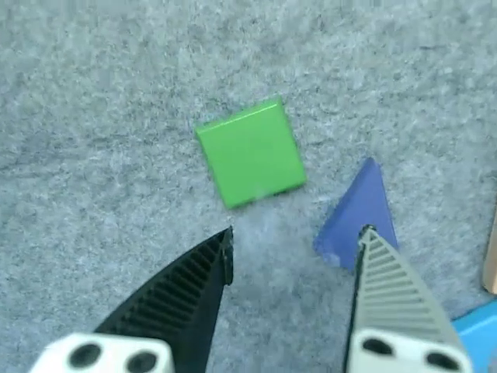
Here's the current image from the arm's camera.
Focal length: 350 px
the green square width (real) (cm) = 3.5
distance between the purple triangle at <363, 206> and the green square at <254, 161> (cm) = 4.8
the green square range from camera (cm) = 13.9
